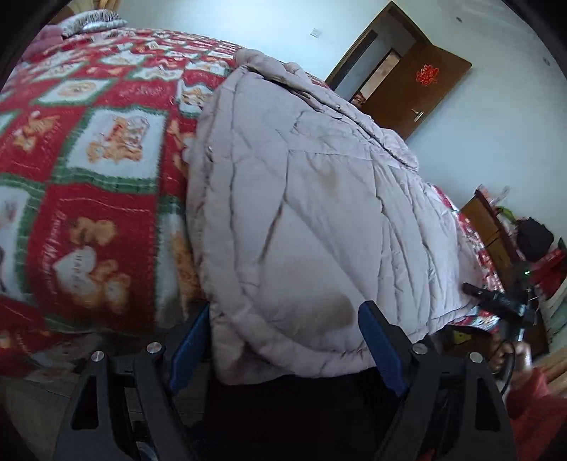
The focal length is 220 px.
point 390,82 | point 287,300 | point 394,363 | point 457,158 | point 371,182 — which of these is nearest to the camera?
point 394,363

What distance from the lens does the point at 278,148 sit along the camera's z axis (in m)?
0.147

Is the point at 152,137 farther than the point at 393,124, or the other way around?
the point at 393,124

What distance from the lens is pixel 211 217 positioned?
0.327 feet

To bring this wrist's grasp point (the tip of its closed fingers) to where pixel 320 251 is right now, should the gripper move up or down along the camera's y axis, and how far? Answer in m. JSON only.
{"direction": "up", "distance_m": 0.030}

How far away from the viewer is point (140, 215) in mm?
102

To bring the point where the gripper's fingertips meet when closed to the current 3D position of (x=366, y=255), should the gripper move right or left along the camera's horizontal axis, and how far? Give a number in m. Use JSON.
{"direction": "right", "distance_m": 0.055}

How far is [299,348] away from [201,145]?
5.22 inches

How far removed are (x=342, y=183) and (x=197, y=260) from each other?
0.401 ft

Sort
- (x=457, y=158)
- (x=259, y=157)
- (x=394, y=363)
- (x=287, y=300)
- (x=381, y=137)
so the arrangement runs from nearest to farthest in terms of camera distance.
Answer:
(x=394, y=363) < (x=287, y=300) < (x=259, y=157) < (x=381, y=137) < (x=457, y=158)

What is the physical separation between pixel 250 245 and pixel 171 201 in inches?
2.23

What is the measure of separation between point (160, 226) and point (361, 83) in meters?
4.887

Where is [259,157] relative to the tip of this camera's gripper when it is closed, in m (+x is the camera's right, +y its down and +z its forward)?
(-0.016, -0.090, 0.001)

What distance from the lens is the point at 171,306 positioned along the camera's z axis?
0.332ft

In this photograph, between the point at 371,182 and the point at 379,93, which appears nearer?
the point at 371,182

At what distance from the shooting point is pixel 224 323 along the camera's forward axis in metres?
0.091

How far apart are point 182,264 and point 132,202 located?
48mm

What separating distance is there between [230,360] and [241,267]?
0.044 meters

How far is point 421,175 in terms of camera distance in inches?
75.09

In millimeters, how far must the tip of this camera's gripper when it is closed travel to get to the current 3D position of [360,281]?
49

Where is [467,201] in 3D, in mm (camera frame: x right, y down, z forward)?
(1661, -389, 1448)

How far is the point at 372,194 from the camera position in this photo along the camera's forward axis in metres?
0.184

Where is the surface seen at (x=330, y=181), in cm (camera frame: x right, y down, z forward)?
(3.3, -4.7, 15.8)

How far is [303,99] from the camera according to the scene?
0.863ft

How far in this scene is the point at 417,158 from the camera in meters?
1.934

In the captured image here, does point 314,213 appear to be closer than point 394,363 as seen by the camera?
No

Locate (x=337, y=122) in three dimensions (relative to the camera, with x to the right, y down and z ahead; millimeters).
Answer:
(69, -163, 256)
